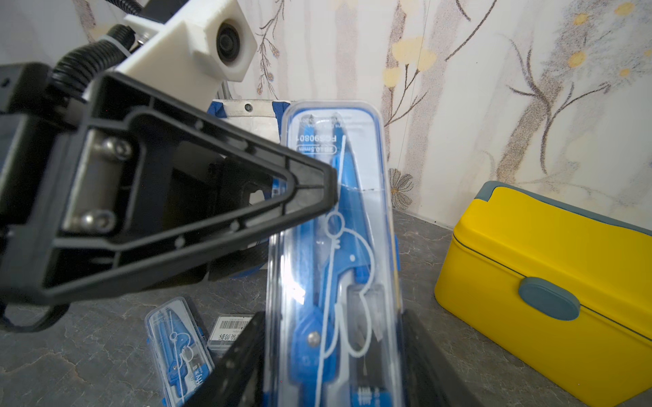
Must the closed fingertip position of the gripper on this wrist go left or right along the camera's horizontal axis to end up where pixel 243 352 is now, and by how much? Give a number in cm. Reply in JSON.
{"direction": "left", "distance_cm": 2.8}

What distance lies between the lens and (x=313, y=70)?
0.578 metres

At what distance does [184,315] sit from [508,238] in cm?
43.2

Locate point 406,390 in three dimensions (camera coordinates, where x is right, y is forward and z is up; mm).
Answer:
(26, 80, -63)

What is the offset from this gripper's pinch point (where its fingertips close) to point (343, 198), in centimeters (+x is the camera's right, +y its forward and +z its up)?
(0.5, 0.3, 5.0)

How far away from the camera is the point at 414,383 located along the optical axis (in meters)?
0.077

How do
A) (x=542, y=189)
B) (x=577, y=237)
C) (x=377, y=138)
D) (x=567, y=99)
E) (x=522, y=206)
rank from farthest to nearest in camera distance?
(x=542, y=189)
(x=567, y=99)
(x=522, y=206)
(x=577, y=237)
(x=377, y=138)

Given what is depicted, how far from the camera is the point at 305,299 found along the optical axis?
89 millimetres

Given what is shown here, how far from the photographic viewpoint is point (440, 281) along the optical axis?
1.143ft

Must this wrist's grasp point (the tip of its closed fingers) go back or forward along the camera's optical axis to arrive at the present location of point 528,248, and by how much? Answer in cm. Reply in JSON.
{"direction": "forward", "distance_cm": 15.2}

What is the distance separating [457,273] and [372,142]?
10.85 inches

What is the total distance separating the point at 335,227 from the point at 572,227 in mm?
339

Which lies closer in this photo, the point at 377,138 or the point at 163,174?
the point at 163,174

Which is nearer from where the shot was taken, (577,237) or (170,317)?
(577,237)

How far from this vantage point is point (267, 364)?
0.272ft

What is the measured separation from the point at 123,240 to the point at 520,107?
51.7cm

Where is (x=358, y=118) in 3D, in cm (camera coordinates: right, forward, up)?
(1.4, 11.1, 3.6)

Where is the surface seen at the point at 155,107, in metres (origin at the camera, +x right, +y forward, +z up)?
(-0.060, 0.078, 0.029)

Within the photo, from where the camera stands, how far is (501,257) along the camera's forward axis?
0.255m

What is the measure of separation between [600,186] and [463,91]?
0.255 metres

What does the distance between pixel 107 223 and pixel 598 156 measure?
563 millimetres

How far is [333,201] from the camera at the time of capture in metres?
0.083

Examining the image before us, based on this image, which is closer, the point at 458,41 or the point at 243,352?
the point at 243,352

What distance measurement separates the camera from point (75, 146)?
69 mm

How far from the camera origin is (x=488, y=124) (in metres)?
0.417

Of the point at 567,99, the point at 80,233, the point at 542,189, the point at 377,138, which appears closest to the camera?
the point at 80,233

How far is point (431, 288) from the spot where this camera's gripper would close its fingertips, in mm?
349
